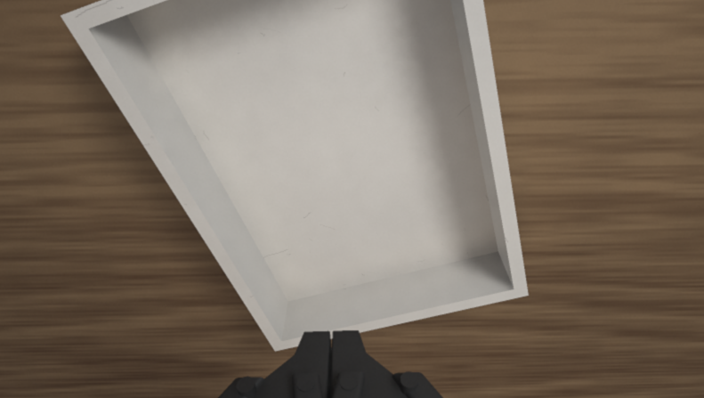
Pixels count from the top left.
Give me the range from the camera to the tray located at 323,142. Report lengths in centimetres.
23.3 centimetres

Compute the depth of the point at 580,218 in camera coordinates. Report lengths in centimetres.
26.2 centimetres

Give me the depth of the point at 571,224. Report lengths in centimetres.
26.5 centimetres

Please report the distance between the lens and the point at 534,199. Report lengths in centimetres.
25.5 centimetres

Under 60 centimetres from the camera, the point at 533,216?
yes

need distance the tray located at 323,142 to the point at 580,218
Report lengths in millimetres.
157 millimetres

